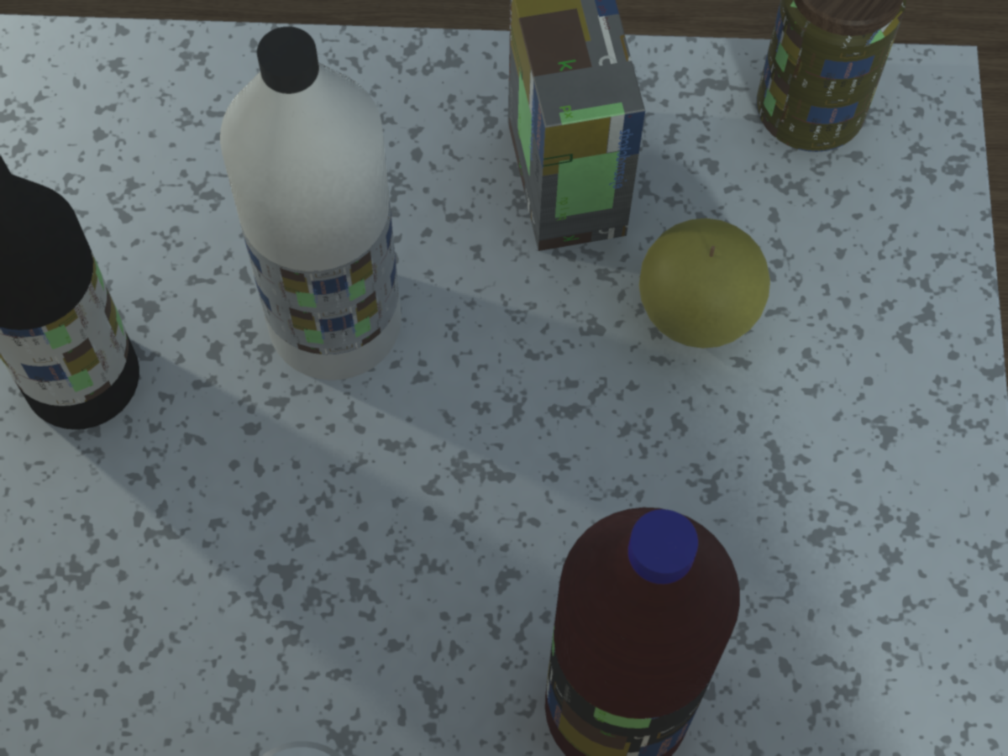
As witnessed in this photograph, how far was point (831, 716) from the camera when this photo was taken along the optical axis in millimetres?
1081

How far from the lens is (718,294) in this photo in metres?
1.115

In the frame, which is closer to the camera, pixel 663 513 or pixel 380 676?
pixel 663 513

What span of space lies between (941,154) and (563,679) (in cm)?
51.0

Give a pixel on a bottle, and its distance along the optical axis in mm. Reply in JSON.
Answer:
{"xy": [314, 209], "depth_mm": 961}

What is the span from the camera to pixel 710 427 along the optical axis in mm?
1156

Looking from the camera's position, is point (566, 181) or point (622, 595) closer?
point (622, 595)

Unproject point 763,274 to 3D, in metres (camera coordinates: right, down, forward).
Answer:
(0.164, -0.066, 1.133)

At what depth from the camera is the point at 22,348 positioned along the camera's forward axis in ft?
3.402

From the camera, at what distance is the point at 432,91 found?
125.6 cm

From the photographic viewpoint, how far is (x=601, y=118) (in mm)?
1065

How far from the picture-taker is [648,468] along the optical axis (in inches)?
45.04

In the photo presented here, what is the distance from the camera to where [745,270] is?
3.677 feet

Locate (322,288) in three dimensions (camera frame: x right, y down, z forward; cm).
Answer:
(-10.6, -5.2, 104.5)

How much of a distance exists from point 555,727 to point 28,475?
373 millimetres

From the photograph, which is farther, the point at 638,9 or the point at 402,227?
the point at 638,9

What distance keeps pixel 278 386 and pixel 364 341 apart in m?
0.075

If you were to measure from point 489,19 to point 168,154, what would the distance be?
1.222 metres
